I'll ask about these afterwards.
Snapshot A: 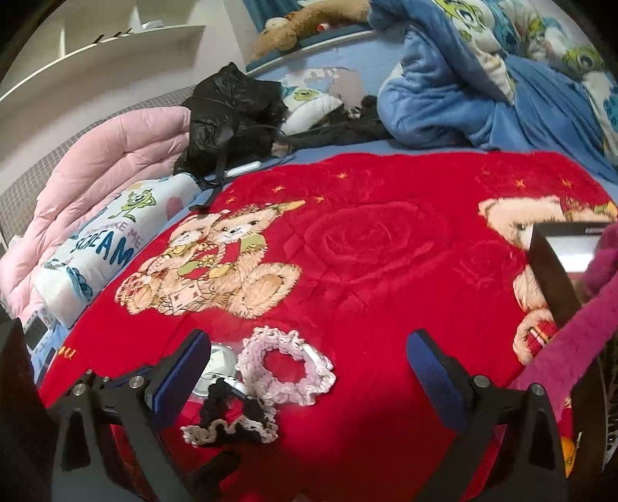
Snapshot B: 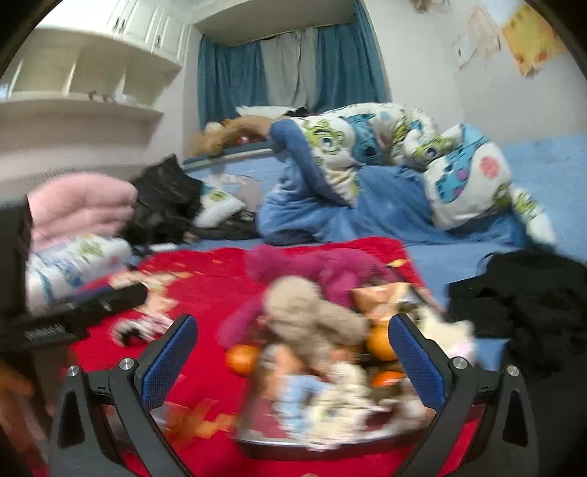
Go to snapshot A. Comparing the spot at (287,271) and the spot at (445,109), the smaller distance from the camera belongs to the spot at (287,271).
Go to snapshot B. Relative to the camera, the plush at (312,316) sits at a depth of 196 millimeters.
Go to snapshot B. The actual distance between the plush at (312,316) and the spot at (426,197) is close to 728 millimeters.
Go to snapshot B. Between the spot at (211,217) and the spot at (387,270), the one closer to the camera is the spot at (387,270).
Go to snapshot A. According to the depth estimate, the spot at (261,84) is 910 millimeters from the camera.
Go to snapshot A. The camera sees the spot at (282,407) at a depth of 133 millimeters.
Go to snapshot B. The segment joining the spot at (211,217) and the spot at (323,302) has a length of 1174 millimeters.
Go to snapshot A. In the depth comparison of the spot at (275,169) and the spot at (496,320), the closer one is the spot at (496,320).
